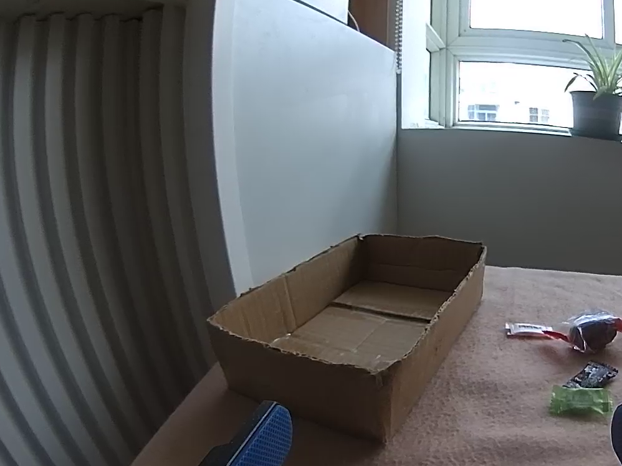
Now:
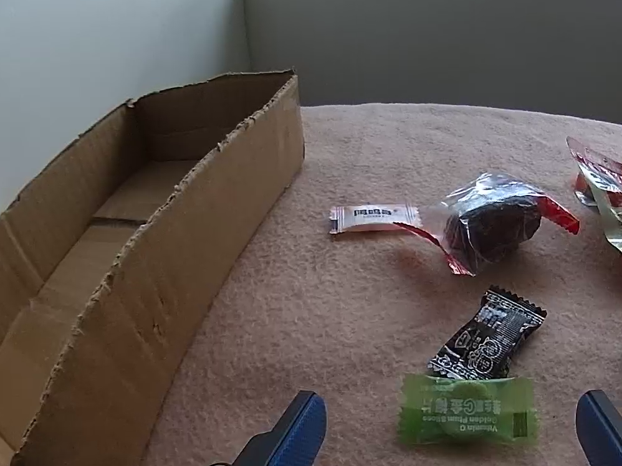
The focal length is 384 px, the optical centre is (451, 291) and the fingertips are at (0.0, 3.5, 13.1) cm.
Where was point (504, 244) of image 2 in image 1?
[598, 341]
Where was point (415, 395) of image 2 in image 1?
[558, 393]
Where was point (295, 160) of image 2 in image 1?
[478, 297]
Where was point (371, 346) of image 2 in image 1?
[535, 379]
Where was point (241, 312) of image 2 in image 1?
[465, 361]
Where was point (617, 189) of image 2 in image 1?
out of view
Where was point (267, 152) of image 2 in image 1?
[472, 291]
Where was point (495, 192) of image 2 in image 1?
[593, 316]
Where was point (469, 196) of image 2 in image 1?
[579, 318]
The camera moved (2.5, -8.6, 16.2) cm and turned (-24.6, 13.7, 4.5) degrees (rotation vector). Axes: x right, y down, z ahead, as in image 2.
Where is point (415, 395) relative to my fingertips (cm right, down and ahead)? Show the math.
Same point in image 1: (558, 393)
Lens distortion: small
Without the rotation = (558, 393) rotated by (24.6, -13.7, -4.5) degrees = (462, 219)
Shift in y = 219 − 395 = -176 px
Pixels from centre = 219 − 291 = -72 px
Depth = (focal length × move down − pixels from centre × move ahead) ÷ shift = (384 × (-8.6) − (-72) × 16.2) ÷ (-176) = (-3302.4 − (-1166.4)) ÷ (-176) = -2136 ÷ (-176) = 12.1 cm
Right of the camera = (x − centre x) × depth ÷ focal length = (415 − 451) × 12.1 ÷ 384 = -1.1 cm
Down from the camera = (y − centre y) × depth ÷ focal length = (395 − 291) × 12.1 ÷ 384 = 3.3 cm
From the fingertips = (right, down, depth) − fingertips = (-1.1, 3.3, 12.1) − (0.0, 3.5, 13.1) = (-1.1, -0.2, -1.0) cm
Would the fingertips close on that exact spot? yes
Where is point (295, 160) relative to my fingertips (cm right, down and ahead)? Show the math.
Same point in image 1: (478, 297)
Lens distortion: too large to triangulate
Estimated depth ≈ 21.5 cm
Right of the camera ≈ -9.7 cm
Down from the camera ≈ -8.2 cm
From the fingertips = (right, down, depth) − fingertips = (-9.7, -8.2, 21.5) − (0.0, 3.5, 13.1) = (-9.7, -11.7, 8.4) cm
Would the fingertips close on that exact spot? no
